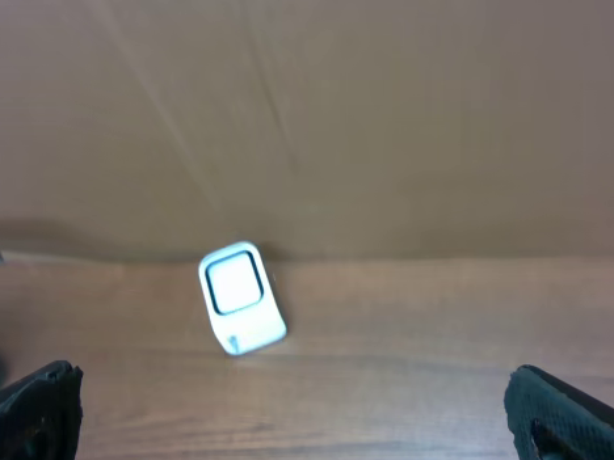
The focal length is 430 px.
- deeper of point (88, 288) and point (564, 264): point (88, 288)
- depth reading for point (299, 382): 54 centimetres
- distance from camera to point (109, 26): 44 centimetres
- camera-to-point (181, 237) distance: 71 centimetres
